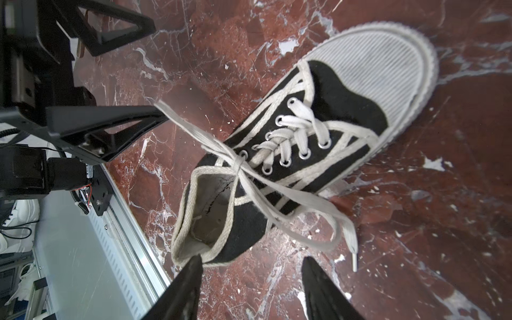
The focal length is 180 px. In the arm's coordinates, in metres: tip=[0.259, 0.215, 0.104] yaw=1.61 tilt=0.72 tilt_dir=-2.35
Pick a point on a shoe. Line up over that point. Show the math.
Shoe: at (351, 96)
Spot straight below the gripper: (298, 218)
Error right in the picture ≈ 0.049 m
Error up in the picture ≈ 0.092 m
Picture right, in the arm's axes = (cos(yaw), sin(yaw)) = (cos(1.61), sin(1.61)) = (-0.039, 0.999)
Picture up, in the arm's axes = (-sin(yaw), cos(yaw)) = (-0.999, -0.039)
Move = error right × picture right + error up × picture up = 0.049 × (-0.039, 0.999) + 0.092 × (-0.999, -0.039) = (-0.094, 0.045) m
New position = tip + move = (0.259, 0.215) + (-0.094, 0.045) = (0.165, 0.260) m
Length of the move = √((-0.094)² + 0.045²) = 0.104 m
Lined up before moving (within 0.02 m)? 0.104 ≥ 0.02, so no
